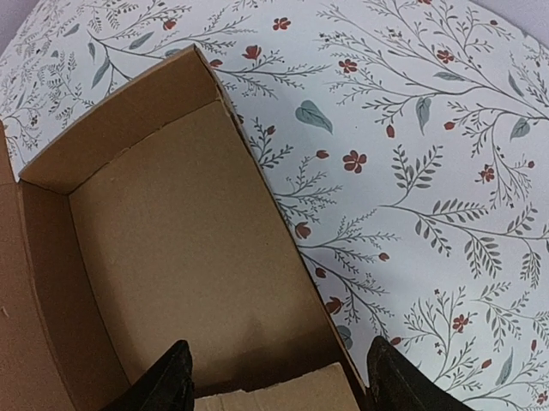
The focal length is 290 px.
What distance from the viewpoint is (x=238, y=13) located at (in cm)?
23.5

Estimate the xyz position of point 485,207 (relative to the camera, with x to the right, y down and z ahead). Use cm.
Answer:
(15.6, 0.3, 18.0)

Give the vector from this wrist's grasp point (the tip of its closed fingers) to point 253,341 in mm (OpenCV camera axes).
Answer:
(-17, 43, 96)

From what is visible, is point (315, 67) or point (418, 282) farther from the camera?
point (315, 67)

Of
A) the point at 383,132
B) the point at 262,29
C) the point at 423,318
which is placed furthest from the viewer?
the point at 262,29

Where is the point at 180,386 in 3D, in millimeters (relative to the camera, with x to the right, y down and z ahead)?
(-31, 59, 79)

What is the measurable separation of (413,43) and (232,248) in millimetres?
226

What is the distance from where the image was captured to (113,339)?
204 millimetres

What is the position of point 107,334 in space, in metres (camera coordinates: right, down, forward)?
(-0.145, 0.113, 0.206)

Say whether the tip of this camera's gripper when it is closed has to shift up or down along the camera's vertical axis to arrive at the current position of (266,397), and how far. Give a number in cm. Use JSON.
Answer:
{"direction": "down", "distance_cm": 5.7}

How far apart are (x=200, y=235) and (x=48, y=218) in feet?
0.457

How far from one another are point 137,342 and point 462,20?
41.0 centimetres

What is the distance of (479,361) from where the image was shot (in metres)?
0.162

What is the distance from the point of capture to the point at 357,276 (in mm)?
187

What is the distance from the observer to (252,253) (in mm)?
199

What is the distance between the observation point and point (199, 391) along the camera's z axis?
0.616 feet

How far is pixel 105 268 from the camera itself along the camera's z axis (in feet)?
0.702

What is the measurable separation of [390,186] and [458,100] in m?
0.098

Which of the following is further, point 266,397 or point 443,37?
point 443,37

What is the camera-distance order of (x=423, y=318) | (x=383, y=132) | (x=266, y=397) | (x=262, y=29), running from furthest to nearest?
(x=262, y=29), (x=383, y=132), (x=423, y=318), (x=266, y=397)

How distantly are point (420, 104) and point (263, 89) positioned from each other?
0.405 feet

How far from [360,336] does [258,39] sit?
0.815ft

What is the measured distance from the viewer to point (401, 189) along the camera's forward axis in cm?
19.2

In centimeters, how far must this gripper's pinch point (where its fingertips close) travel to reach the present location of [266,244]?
10.9

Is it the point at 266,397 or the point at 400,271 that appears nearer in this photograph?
the point at 266,397

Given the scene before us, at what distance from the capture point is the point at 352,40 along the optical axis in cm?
21.4

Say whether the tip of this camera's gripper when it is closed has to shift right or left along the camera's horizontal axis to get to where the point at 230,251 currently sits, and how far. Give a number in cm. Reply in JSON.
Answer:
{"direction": "left", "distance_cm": 3.3}
